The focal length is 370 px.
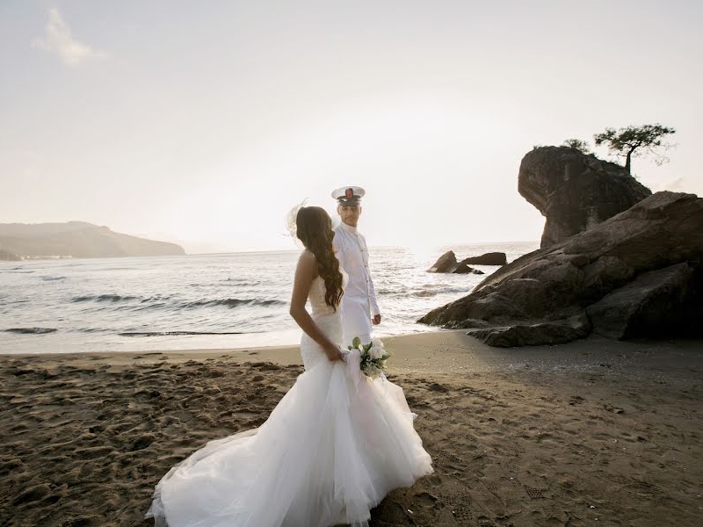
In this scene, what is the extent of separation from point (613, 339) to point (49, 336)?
1516 cm

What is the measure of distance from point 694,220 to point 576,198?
1737cm

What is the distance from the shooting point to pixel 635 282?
811 cm

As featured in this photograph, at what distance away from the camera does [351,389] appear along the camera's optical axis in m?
2.85

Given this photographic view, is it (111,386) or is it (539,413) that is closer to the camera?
(539,413)

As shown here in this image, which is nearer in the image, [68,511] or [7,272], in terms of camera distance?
[68,511]

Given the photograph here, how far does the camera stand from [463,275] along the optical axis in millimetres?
28721

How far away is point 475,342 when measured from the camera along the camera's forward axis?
8259mm

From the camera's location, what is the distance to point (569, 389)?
5.38 m

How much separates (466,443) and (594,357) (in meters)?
4.28

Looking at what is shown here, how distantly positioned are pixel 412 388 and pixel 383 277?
22957 millimetres

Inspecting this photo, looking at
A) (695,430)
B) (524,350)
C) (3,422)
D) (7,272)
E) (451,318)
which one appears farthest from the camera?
(7,272)

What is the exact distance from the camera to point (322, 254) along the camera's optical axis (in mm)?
2782

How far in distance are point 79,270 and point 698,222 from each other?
63584mm

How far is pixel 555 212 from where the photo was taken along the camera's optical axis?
24.6 meters

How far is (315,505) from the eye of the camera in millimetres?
2642

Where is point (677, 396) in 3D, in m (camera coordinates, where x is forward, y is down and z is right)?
(4.91, 1.77, 4.34)

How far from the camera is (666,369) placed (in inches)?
236

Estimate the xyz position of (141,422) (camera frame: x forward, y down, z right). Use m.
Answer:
(4.71, 1.99, -2.63)

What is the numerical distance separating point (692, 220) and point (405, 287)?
46.8ft

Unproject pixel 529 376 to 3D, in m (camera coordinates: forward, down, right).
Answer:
(6.08, 1.86, 2.92)

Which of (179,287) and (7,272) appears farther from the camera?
(7,272)

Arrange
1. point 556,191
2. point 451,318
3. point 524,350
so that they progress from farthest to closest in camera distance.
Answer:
point 556,191 → point 451,318 → point 524,350
